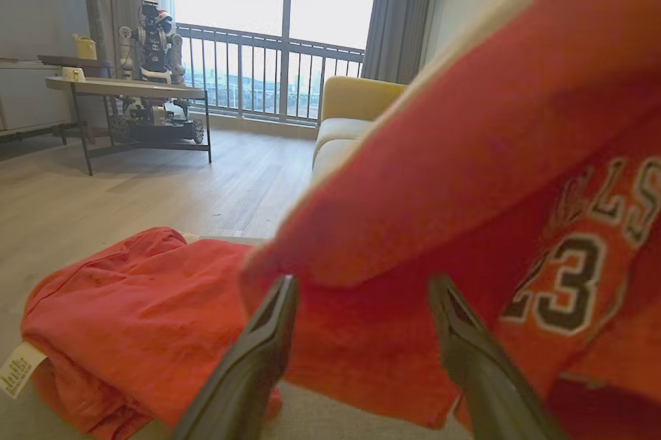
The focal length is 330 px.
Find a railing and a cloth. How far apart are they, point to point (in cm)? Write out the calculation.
Railing: at (281, 66), depth ≈ 308.7 cm
Cloth: at (134, 320), depth ≈ 22.8 cm
Gap across the image ≈ 172.0 cm
Depth gap = 308.7 − 22.8 = 285.9 cm
Total distance = √(gap across the image² + depth gap²) = √(172.0² + 285.9²) = 333.7 cm
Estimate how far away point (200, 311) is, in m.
0.255
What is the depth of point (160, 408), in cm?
19.7
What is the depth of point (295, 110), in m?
3.273
